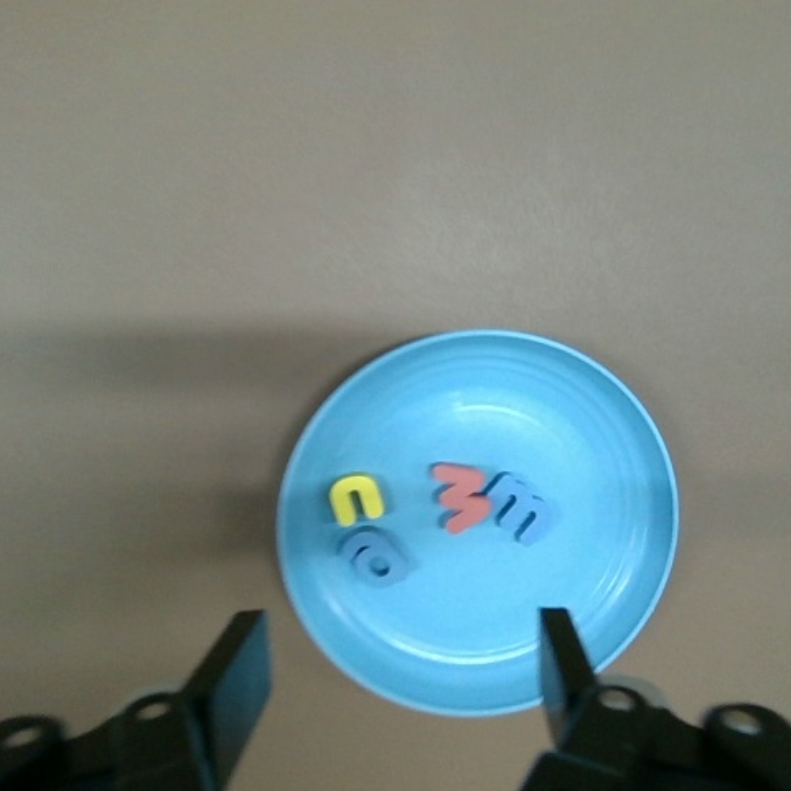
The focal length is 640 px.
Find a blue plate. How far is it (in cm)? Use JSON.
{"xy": [421, 567], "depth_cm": 33.4}
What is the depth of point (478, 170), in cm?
31.0
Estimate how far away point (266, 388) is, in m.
0.32
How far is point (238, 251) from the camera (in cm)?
30.6
